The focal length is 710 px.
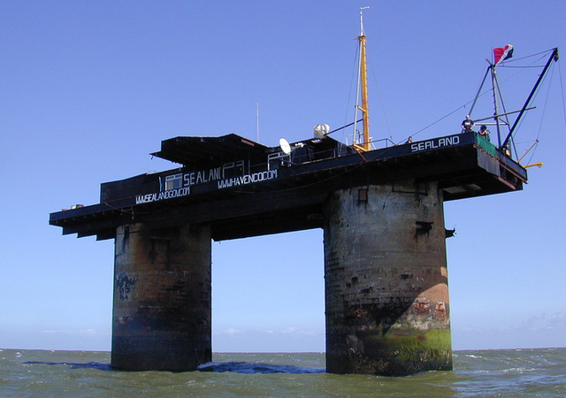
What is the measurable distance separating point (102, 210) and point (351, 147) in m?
18.7

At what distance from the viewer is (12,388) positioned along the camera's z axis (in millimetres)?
33062

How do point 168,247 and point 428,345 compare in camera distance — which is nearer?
point 428,345

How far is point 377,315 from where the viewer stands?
115 ft

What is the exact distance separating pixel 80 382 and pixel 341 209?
16.1 metres

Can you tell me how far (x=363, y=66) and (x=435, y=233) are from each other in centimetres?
1218

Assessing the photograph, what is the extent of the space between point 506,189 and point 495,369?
14.1 metres

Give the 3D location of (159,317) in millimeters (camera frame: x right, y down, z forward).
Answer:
(-7955, 7613, 45875)

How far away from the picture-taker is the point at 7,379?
37.0 m

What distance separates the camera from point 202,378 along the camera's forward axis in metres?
38.2

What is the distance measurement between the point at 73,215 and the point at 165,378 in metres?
15.8

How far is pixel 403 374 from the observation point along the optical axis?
1345 inches

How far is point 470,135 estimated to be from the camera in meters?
33.9

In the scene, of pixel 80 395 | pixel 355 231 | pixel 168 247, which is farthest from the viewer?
pixel 168 247

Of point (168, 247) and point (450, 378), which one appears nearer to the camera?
point (450, 378)

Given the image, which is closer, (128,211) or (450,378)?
(450,378)

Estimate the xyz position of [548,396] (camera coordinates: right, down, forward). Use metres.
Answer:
(10.10, 7.51, 27.05)

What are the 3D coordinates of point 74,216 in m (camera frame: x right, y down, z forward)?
(-14.44, 1.20, 49.31)

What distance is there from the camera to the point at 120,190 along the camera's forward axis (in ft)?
163

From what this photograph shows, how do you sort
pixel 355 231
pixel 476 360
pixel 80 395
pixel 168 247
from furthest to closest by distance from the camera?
pixel 476 360 > pixel 168 247 > pixel 355 231 > pixel 80 395

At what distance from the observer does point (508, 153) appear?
39.0m

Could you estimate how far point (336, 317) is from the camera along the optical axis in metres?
36.7

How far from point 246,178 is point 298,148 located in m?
3.56
